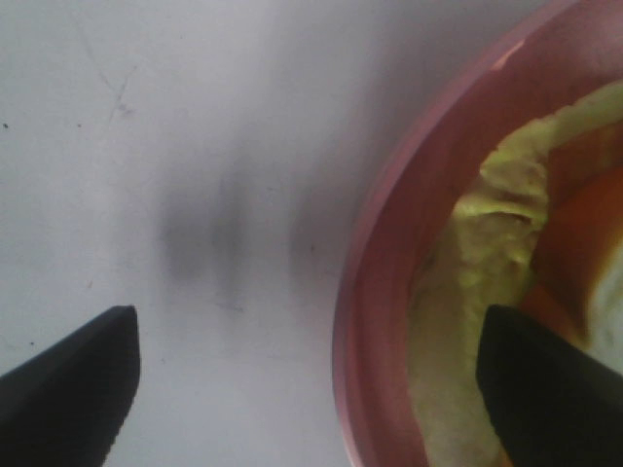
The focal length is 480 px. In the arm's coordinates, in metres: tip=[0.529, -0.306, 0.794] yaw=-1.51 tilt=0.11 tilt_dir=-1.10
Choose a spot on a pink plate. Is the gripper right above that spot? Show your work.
Pink plate: at (390, 253)
Going straight down, the gripper lands at: (297, 272)
Gap right in the picture ≈ 0.027 m
Gap up in the picture ≈ 0.011 m
Picture right, in the arm's axes = (cos(yaw), sin(yaw)) = (cos(-1.51), sin(-1.51)) = (0.061, -0.998)
Picture up, in the arm's axes = (-sin(yaw), cos(yaw)) = (0.998, 0.061)
Move = gap right * picture right + gap up * picture up = 0.027 * (0.061, -0.998) + 0.011 * (0.998, 0.061) = (0.013, -0.026) m
Goal = tip + move = (0.529, -0.306) + (0.013, -0.026) = (0.542, -0.332) m
Distance to move = sqrt(0.013^2 + (-0.026)^2) = 0.029 m
Lined up (within 0.02 m)? 0.029 >= 0.02, so no
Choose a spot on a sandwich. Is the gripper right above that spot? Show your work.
Sandwich: at (487, 242)
Going straight down, the gripper lands at: (297, 272)
Gap right in the picture ≈ 0.051 m
Gap up in the picture ≈ 0.018 m
Picture right, in the arm's axes = (cos(yaw), sin(yaw)) = (cos(-1.51), sin(-1.51)) = (0.061, -0.998)
Picture up, in the arm's axes = (-sin(yaw), cos(yaw)) = (0.998, 0.061)
Move = gap right * picture right + gap up * picture up = 0.051 * (0.061, -0.998) + 0.018 * (0.998, 0.061) = (0.021, -0.050) m
Goal = tip + move = (0.529, -0.306) + (0.021, -0.050) = (0.550, -0.356) m
Distance to move = sqrt(0.021^2 + (-0.050)^2) = 0.054 m
Lined up (within 0.02 m)? 0.054 >= 0.02, so no
